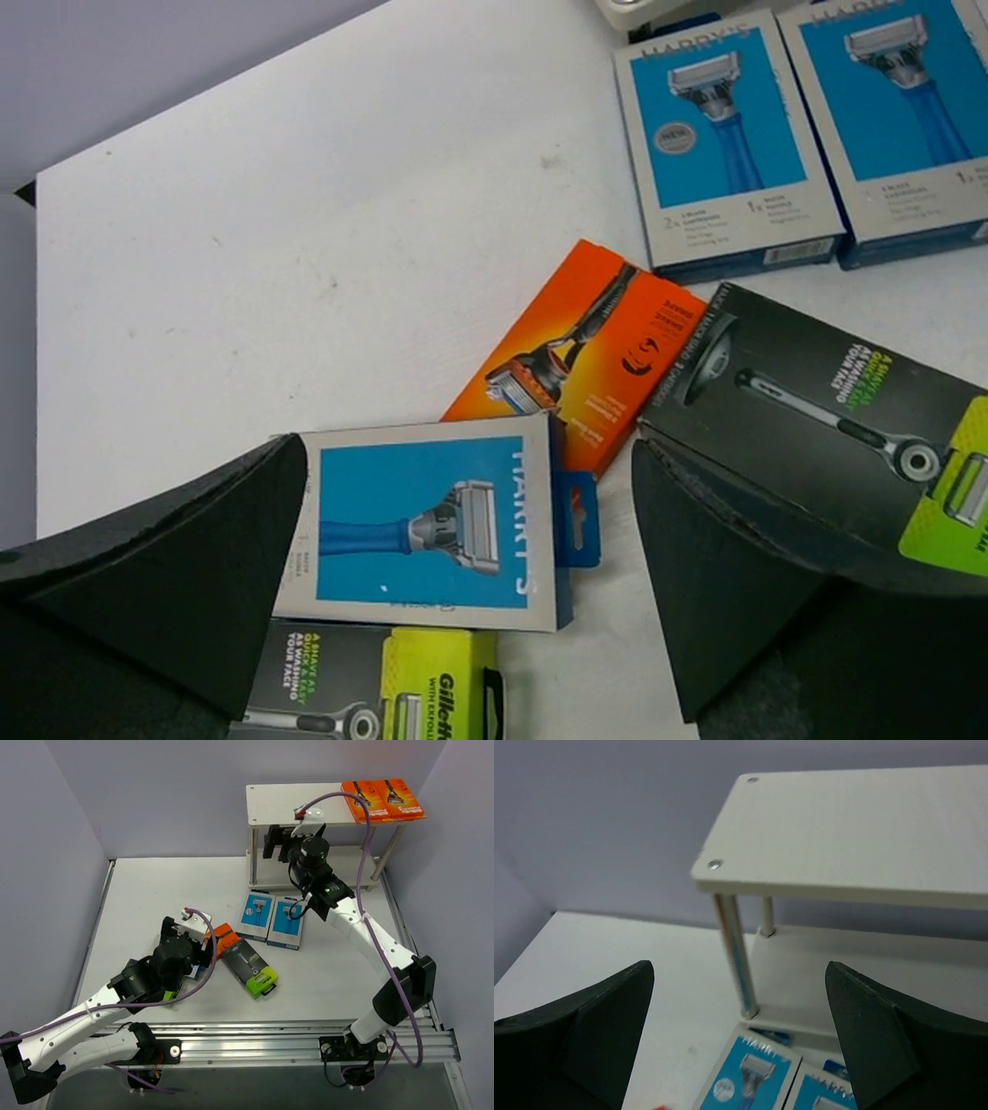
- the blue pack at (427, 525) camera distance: 34.1 cm.
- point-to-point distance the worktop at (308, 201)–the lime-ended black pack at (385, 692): 38.9 cm.
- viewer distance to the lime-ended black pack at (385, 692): 31.5 cm.
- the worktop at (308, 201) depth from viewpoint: 51.8 cm.
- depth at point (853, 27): 39.9 cm.
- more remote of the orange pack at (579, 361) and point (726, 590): The orange pack at (579, 361).
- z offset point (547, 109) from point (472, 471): 14.8 cm.
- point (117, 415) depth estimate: 49.4 cm.
